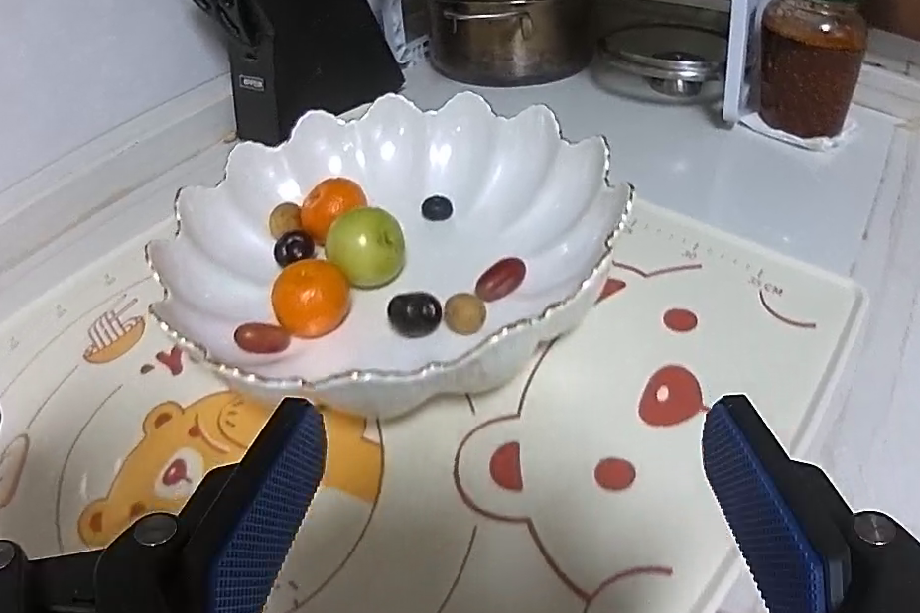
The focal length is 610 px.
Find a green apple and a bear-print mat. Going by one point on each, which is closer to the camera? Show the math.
Green apple: at (365, 245), depth: about 35.1 cm
Bear-print mat: at (604, 530), depth: about 24.5 cm
Comparison: 24.5 < 35.1
Closer to the camera: bear-print mat
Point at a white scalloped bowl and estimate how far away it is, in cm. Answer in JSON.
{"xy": [504, 170], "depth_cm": 43.8}
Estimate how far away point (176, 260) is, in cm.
32.9
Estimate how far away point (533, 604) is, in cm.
21.8
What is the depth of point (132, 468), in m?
0.271
